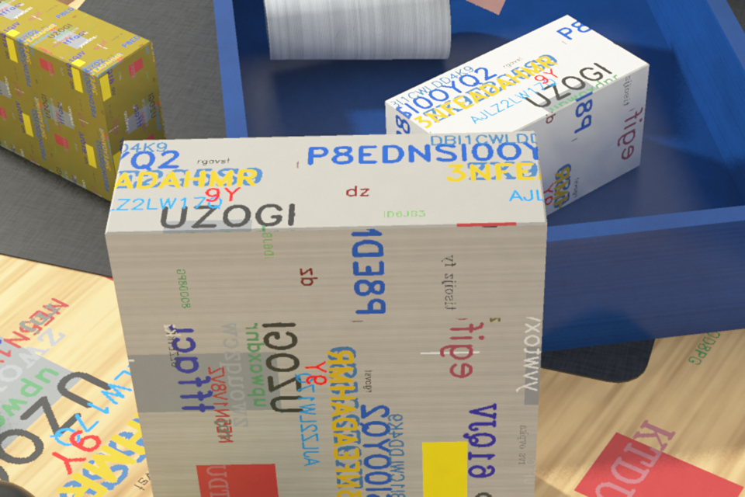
> What's the distance to the surface at x=505, y=11 from the camera position?
It's roughly 108.1 cm from the lens.
> What's the distance to the box at x=334, y=312 from the camera position?
63.2 cm from the camera.
> Compare the surface at x=177, y=381 with the surface at x=601, y=56: which one is closer to the camera?
The surface at x=177, y=381 is closer.
> depth of the surface at x=32, y=274
Roughly 89.9 cm from the viewpoint.
> Compute the depth of the surface at x=165, y=388 in camera coordinates.
Looks like 66.0 cm.
